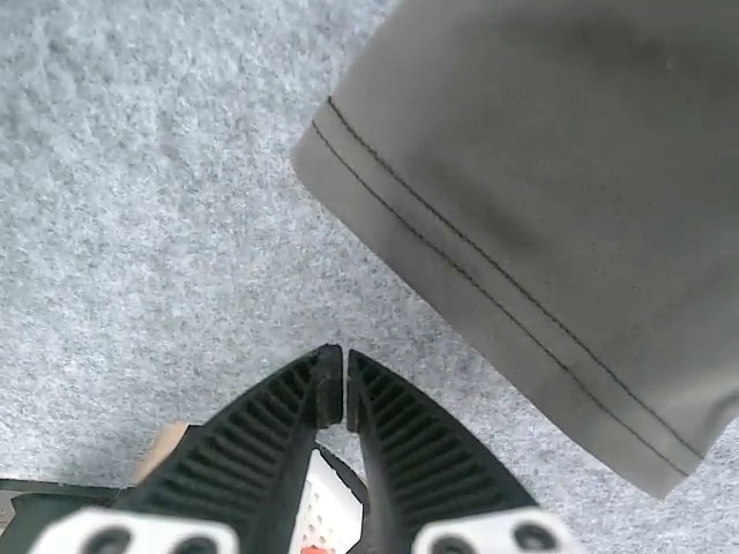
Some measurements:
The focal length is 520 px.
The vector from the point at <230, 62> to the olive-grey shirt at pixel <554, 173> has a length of 0.116 m.
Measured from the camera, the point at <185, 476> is 0.086 m away.
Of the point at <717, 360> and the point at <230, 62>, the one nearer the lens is the point at <230, 62>.
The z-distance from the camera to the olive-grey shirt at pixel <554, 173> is 0.182 m.
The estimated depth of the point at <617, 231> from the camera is 0.190 m.
